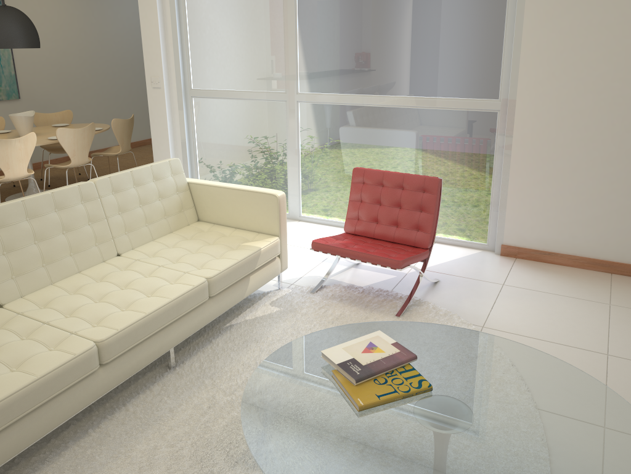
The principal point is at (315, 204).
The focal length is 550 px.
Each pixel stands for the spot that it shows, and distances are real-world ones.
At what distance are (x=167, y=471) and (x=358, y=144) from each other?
3.35 metres

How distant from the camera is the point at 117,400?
2.77 m

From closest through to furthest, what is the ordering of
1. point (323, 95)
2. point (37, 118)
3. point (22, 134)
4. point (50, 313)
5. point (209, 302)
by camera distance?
1. point (50, 313)
2. point (209, 302)
3. point (323, 95)
4. point (22, 134)
5. point (37, 118)

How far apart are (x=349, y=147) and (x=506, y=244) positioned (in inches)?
64.2

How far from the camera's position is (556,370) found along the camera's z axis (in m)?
2.29

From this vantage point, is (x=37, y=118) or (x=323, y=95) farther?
(x=37, y=118)

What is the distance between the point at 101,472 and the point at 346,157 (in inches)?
135

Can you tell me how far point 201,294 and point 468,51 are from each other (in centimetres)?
283

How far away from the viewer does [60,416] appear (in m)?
2.34

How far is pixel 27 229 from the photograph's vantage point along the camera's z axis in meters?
2.99

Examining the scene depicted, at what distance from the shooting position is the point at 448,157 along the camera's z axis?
15.2 feet

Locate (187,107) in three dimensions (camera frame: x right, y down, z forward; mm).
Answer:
(-1369, -1044, 5842)

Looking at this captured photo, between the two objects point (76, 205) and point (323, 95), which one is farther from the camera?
point (323, 95)

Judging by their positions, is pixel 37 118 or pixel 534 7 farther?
pixel 37 118

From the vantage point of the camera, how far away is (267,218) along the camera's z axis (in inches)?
150

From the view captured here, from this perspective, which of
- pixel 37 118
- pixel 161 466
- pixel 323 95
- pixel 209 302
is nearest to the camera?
pixel 161 466

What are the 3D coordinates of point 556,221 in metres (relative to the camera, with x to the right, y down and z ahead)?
(1.90, 0.13, 4.30)

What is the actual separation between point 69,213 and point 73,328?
870 mm

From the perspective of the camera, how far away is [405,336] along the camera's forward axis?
101 inches

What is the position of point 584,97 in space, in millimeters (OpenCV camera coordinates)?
(1964, -779, 3982)

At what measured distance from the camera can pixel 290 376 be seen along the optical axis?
2.26 meters

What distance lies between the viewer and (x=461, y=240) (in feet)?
15.7

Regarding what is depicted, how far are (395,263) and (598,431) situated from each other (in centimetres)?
167
